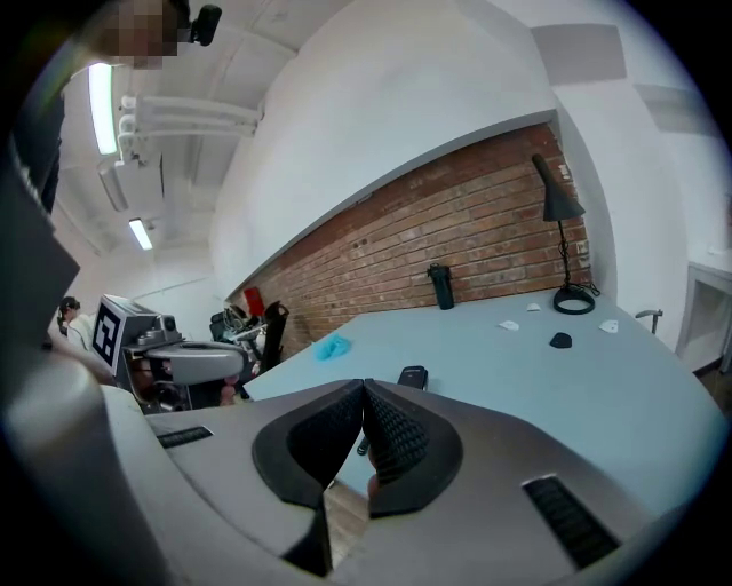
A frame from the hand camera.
Question: What's the range from the camera to pixel 389,259?
Answer: Maybe 949 millimetres.

Question: What's the range from the camera to pixel 229,208?
Answer: Maybe 1982 millimetres.

Question: What's the range from the camera to pixel 269,161?
Answer: Maybe 1162 millimetres.

